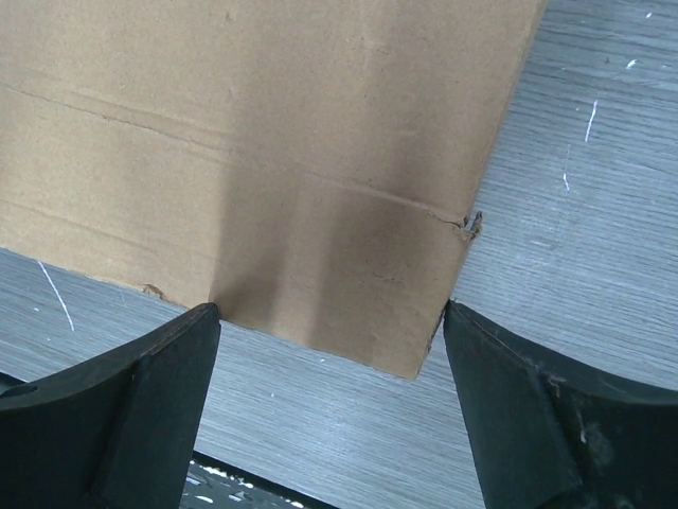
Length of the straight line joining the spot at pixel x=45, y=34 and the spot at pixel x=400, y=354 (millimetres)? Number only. 159
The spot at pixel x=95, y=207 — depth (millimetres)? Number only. 148
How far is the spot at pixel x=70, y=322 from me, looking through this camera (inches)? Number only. 11.2
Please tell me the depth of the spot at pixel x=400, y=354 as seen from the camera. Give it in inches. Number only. 5.6
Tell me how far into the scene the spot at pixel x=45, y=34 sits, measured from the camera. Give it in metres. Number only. 0.136
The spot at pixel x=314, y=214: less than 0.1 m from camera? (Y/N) N
